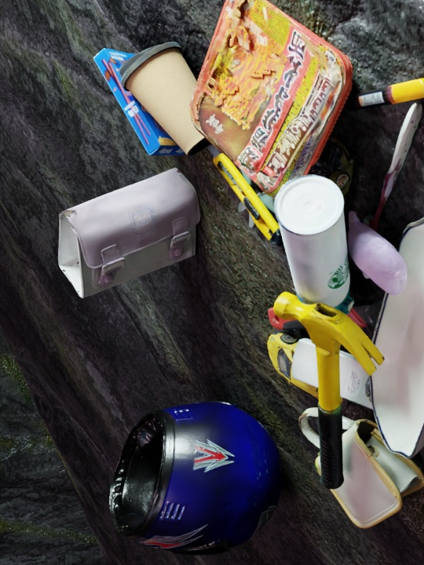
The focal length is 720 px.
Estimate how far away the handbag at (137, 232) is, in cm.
108.5
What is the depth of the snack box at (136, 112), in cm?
100.6
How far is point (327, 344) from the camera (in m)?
0.848
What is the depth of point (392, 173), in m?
0.738
